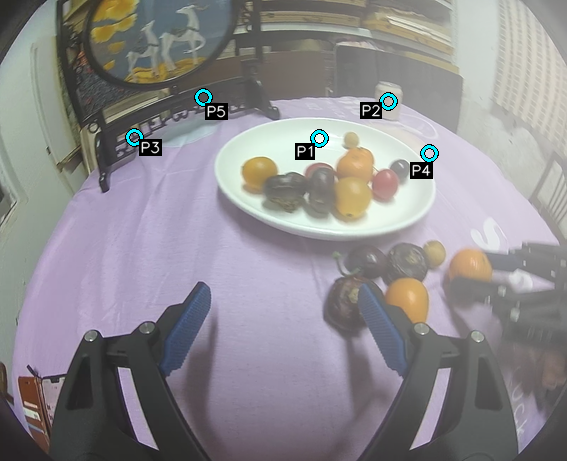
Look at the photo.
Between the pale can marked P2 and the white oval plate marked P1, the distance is 255 millimeters.
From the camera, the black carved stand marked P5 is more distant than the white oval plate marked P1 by 53 millimeters.
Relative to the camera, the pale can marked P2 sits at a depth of 404 millimeters.
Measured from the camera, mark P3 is 332 millimeters away.
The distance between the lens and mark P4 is 310 millimeters.
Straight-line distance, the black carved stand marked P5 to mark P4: 449 millimeters.
